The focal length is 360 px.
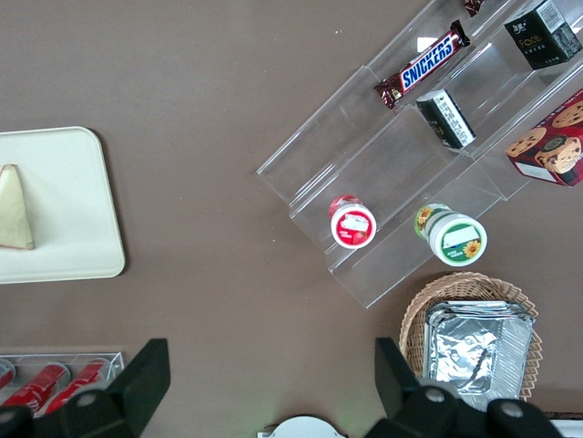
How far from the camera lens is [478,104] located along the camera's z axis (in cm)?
55.6

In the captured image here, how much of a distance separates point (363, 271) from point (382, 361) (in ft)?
1.58

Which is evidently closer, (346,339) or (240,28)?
(240,28)

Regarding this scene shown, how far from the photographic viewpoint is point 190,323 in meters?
0.67

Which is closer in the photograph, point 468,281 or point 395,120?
point 395,120

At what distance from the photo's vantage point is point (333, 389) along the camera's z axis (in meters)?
0.70

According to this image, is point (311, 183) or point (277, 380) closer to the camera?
point (311, 183)

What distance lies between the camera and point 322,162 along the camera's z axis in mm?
584

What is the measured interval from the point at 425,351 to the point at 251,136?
456mm

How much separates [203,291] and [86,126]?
13.06 inches

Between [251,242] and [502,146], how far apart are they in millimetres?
425

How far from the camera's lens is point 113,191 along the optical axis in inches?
23.82

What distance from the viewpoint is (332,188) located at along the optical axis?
23.00 inches

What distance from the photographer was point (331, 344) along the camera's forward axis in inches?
26.49

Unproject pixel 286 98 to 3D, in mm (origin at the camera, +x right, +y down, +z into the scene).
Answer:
(-16, -183, 559)

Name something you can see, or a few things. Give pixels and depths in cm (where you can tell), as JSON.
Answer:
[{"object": "tray", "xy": [76, 200], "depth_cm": 61.1}, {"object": "sandwich", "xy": [15, 207]}]

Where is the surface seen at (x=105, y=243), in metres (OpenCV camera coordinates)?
(-0.332, 0.047, 0.629)

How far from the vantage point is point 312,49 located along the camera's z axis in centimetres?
54.0
